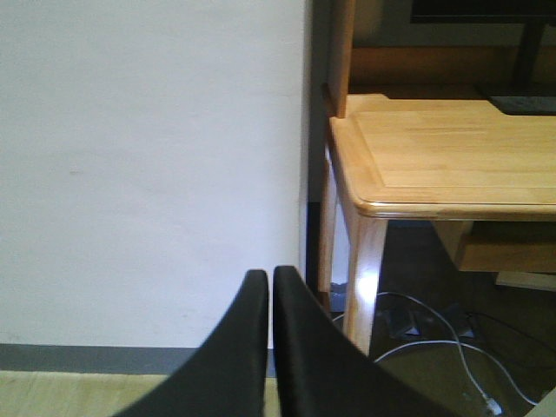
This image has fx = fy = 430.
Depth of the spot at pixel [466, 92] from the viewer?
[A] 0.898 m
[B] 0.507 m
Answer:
[A]
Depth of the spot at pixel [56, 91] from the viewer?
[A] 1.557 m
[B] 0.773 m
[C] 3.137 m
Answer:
[B]
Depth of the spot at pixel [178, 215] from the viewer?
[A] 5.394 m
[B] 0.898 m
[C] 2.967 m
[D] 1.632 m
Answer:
[B]
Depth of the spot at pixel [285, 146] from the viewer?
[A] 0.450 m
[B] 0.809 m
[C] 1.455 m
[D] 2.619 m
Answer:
[B]
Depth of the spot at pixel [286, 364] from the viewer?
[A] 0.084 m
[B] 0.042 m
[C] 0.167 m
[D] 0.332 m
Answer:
[A]
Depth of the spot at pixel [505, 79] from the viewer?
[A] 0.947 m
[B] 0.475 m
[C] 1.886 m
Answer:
[A]
